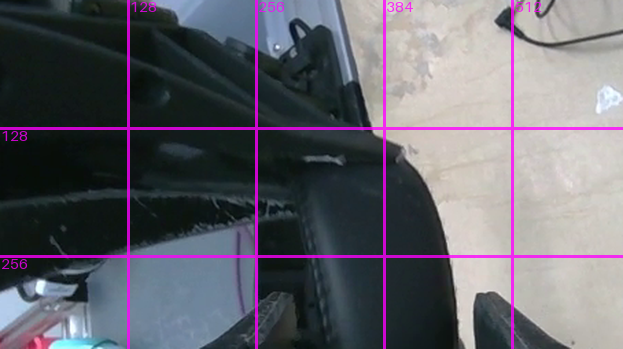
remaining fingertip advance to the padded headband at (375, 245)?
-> 0.9cm
